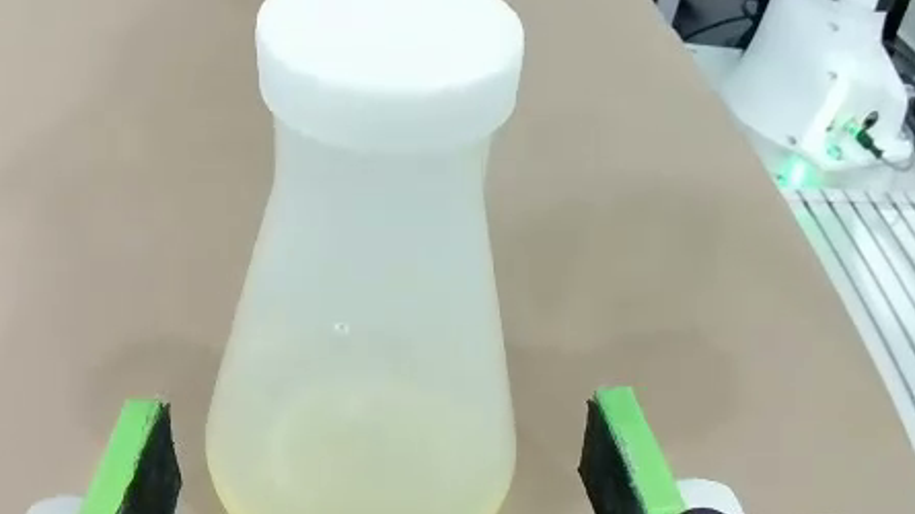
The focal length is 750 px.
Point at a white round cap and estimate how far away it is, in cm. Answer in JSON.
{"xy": [387, 58], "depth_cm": 12.6}
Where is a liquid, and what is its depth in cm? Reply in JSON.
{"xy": [354, 480], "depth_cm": 18.3}
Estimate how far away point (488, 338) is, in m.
0.18
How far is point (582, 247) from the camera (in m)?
0.34
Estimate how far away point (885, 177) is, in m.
0.60
